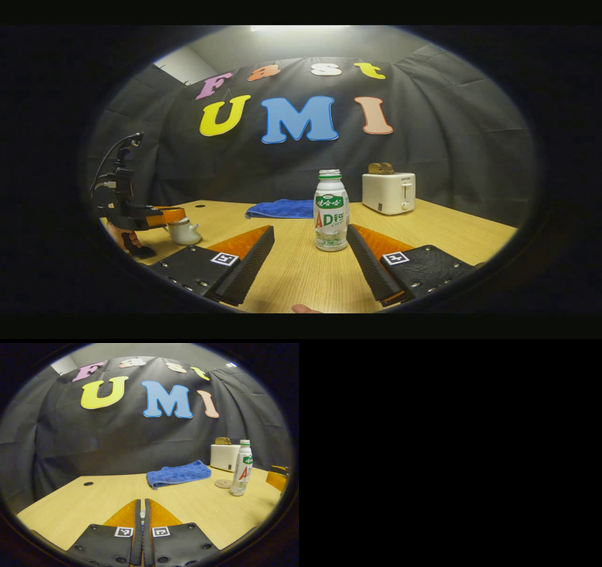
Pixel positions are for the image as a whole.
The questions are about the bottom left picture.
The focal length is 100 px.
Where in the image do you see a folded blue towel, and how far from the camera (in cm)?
[178,473], 48.8 cm

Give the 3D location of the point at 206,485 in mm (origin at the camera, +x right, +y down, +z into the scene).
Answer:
(247, 146, 361)

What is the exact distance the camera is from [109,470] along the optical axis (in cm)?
58.1

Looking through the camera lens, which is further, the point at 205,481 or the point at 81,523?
the point at 205,481

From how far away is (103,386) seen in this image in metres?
0.498

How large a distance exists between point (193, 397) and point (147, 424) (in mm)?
469

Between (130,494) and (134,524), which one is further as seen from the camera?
(130,494)

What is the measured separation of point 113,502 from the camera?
0.301 metres

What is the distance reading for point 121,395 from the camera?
524 millimetres

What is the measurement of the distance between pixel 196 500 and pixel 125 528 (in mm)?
288

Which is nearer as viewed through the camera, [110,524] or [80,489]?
[110,524]

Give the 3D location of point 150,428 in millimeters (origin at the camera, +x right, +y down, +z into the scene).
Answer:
(7, -174, 575)

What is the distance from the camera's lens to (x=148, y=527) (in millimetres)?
66

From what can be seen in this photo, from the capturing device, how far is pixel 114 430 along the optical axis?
544 mm

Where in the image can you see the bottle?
(242, 470)

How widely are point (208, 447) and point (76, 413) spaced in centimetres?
95.9

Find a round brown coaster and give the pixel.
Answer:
[223,483]

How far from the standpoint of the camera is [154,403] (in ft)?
1.842

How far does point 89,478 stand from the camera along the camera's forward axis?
1.743ft

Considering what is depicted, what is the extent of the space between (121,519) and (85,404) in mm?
734
